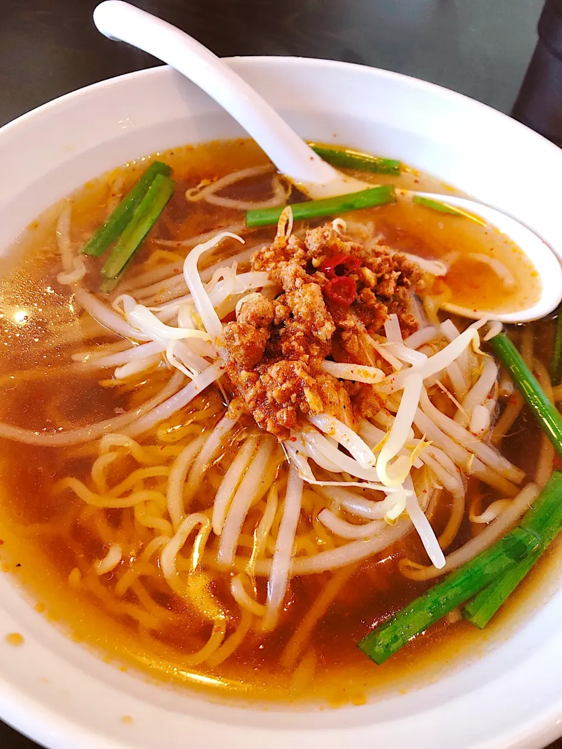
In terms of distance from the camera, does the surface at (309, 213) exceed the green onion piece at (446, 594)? yes
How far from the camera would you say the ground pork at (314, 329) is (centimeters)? 21.2 centimeters
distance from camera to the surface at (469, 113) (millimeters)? 268 millimeters
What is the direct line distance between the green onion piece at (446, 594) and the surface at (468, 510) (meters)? 0.030 meters
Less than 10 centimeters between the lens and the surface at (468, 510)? no
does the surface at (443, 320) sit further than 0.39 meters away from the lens no
